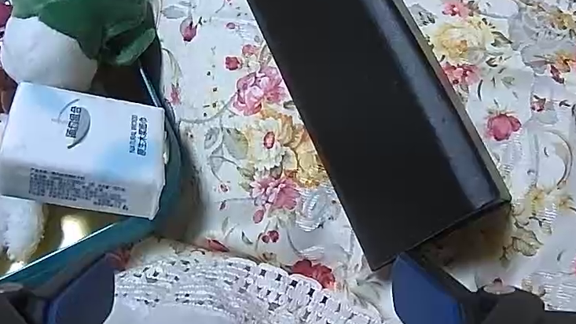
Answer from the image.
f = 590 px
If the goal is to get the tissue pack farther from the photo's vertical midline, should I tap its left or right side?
Right.
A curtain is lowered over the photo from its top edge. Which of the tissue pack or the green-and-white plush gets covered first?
The green-and-white plush.
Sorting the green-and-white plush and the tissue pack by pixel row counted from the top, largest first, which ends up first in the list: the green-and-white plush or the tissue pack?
The tissue pack.
